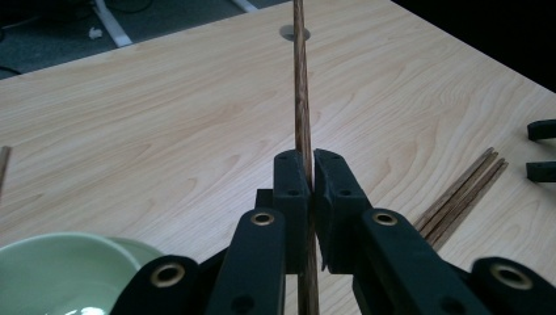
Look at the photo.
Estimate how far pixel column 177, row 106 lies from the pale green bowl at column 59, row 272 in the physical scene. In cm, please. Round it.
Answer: Just about 20 centimeters.
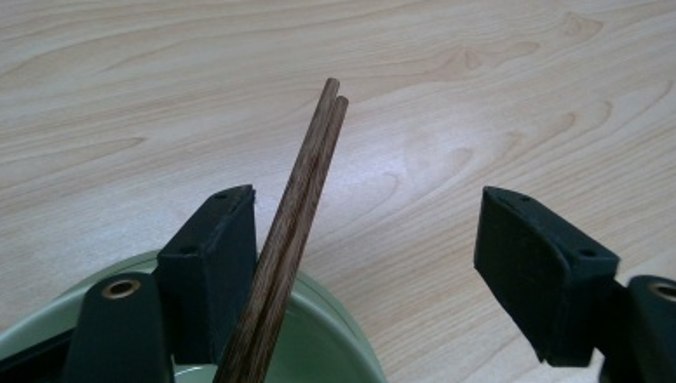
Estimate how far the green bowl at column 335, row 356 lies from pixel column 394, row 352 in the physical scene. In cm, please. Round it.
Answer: Just about 7 centimeters.
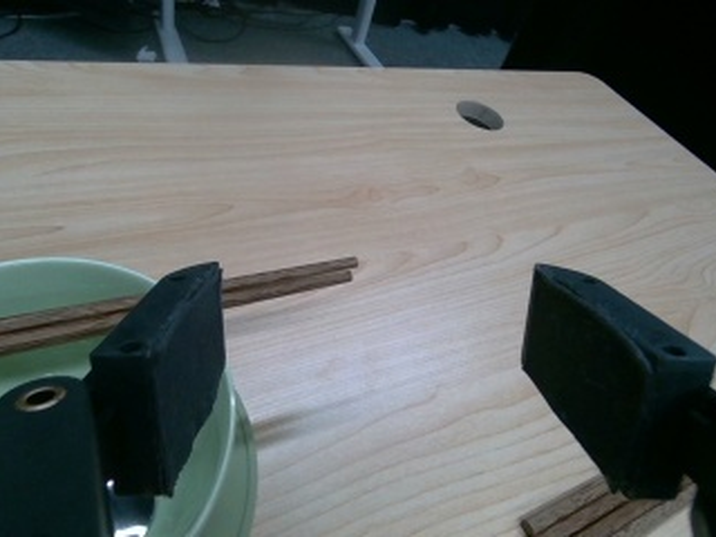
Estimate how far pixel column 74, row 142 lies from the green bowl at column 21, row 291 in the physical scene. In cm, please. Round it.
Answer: Just about 18 centimeters.
